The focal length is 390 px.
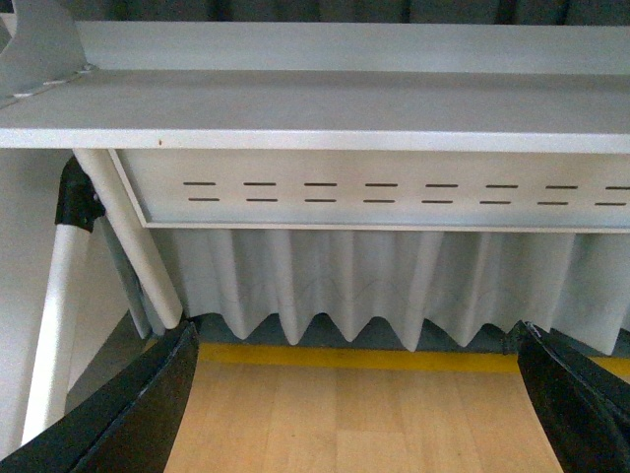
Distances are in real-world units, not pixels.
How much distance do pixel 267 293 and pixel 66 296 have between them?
37.6cm

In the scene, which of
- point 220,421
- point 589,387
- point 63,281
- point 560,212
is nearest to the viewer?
point 589,387

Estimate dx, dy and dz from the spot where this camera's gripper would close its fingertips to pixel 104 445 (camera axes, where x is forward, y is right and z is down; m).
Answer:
(-0.038, -0.043, 0.012)

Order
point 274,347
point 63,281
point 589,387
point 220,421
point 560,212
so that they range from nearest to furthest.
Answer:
1. point 589,387
2. point 63,281
3. point 560,212
4. point 220,421
5. point 274,347

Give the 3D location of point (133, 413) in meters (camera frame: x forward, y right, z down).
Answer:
(0.071, -0.033, 0.031)

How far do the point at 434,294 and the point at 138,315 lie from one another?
1.945ft

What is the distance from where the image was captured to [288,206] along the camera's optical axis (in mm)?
594

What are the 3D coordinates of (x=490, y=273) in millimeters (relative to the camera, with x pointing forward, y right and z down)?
(751, 338, 60)

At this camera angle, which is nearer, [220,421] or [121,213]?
[121,213]

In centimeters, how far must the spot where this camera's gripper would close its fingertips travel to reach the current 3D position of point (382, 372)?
69.9

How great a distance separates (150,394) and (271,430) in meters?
0.667

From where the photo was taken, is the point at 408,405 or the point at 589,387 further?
the point at 408,405

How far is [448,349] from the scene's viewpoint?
2.584ft

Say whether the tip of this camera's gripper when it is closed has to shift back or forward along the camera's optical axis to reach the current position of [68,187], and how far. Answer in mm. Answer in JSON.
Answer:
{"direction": "forward", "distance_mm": 429}

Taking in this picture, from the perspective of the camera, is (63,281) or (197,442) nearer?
(63,281)

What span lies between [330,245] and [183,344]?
63.7 cm

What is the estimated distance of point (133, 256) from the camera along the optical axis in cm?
62.1

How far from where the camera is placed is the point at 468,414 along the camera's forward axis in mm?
692

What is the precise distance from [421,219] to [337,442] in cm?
39.6

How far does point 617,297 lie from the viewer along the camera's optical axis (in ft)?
2.254

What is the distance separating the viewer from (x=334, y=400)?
0.716 meters

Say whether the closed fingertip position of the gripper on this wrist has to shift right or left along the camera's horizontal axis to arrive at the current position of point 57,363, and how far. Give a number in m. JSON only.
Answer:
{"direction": "left", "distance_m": 0.329}

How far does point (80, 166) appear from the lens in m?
0.543

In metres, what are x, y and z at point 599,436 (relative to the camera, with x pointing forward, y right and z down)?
(0.073, 0.053, 0.036)

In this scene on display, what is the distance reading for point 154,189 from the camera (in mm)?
553

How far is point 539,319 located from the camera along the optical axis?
2.311 feet

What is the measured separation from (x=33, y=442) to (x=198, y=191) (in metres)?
0.529
